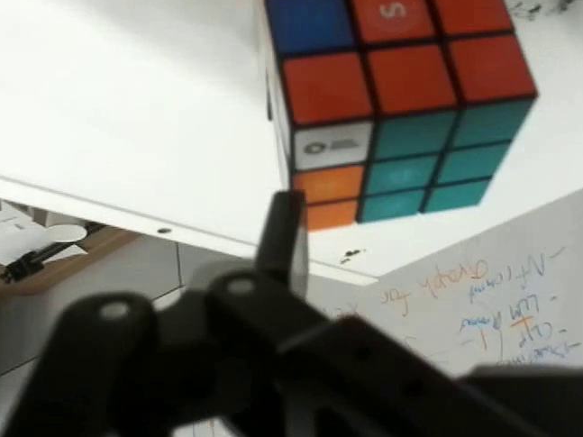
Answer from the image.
depth of the spot at pixel (10, 287):
191.9 centimeters
the spot at pixel (4, 271) observed depth:
181.9 centimeters
the spot at pixel (19, 416) camera depth:
8.9 centimeters
3D dist the spot at pixel (357, 338) to the spot at pixel (10, 287):
198.5 centimeters
the spot at pixel (88, 273) distance to camera:
192.7 centimeters
camera depth of the spot at pixel (162, 336):
11.2 centimeters
measured depth of the spot at pixel (557, 435):
7.9 centimeters
the spot at pixel (88, 273) to the spot at pixel (557, 435) dist:
194.1 centimeters
